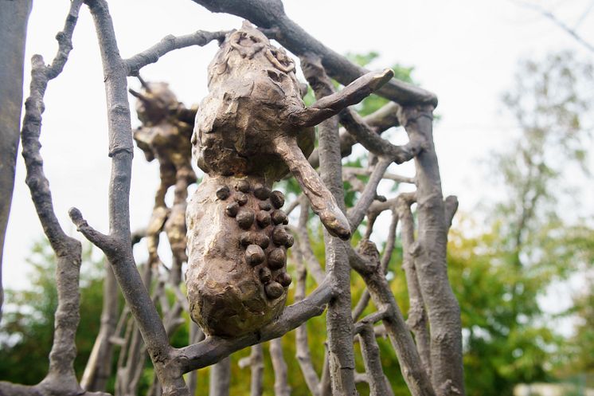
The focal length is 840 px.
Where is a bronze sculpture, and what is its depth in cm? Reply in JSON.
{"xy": [244, 179], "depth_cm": 90.0}
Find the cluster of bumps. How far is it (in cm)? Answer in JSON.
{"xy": [260, 231], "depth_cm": 86.3}
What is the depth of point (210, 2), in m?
0.995
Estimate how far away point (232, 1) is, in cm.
101.7
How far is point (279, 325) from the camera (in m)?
0.894
